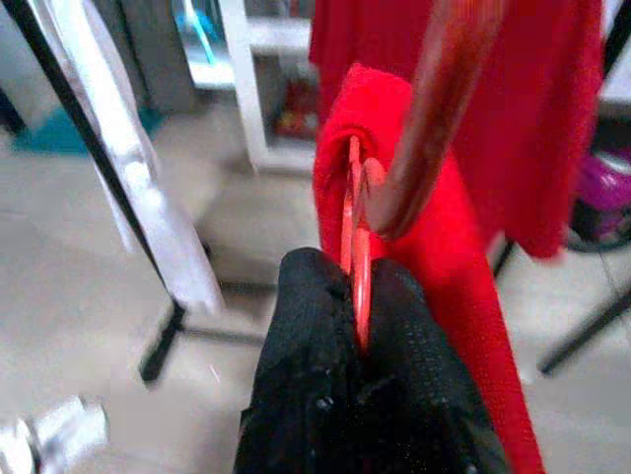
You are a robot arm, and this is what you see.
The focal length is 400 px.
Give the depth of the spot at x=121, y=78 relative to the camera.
391 millimeters
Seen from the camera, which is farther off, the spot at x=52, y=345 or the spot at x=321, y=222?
the spot at x=52, y=345
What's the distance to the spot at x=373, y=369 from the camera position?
64 millimeters
